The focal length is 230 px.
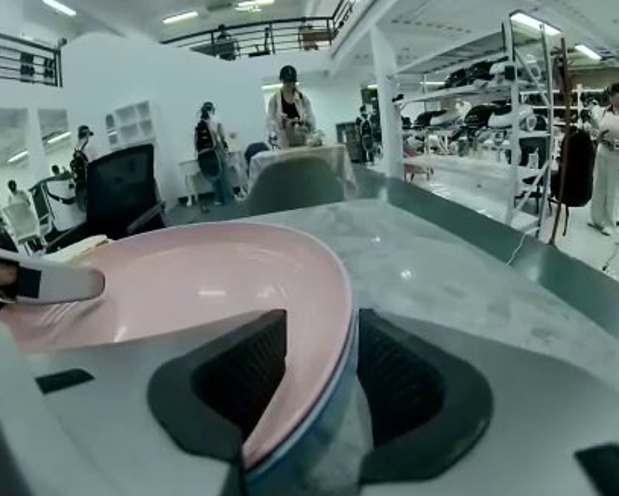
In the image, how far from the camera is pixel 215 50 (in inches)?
143.90

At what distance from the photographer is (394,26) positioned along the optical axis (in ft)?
7.760

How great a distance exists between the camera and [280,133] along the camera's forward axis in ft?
6.467

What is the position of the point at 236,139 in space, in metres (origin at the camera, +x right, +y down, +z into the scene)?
(-1.223, -1.734, 3.386)

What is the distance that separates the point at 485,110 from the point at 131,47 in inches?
198.25

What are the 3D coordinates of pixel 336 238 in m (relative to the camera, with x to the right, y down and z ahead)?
(0.035, -0.012, 0.292)

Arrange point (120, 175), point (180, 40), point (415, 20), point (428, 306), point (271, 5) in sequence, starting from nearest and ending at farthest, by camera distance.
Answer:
1. point (428, 306)
2. point (120, 175)
3. point (415, 20)
4. point (180, 40)
5. point (271, 5)

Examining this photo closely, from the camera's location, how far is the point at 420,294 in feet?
0.592

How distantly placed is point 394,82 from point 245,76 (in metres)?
2.399

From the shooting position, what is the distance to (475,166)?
196.9 centimetres

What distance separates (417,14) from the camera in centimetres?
207.6

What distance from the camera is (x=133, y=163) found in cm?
100.6

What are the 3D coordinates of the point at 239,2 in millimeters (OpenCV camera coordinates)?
(-2363, -7434, 4490)

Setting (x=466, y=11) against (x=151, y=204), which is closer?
(x=151, y=204)

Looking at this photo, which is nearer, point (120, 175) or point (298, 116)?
point (120, 175)

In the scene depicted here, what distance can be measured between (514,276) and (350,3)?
18.116 feet

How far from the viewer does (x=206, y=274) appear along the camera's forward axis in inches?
7.58

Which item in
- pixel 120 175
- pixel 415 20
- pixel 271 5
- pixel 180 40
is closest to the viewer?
pixel 120 175

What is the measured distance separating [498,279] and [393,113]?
10.737ft

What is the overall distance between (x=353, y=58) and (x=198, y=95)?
319.3 centimetres

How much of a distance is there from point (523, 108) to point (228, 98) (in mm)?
3876

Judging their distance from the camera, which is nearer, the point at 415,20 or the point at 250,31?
the point at 415,20

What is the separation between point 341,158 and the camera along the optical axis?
5.071ft
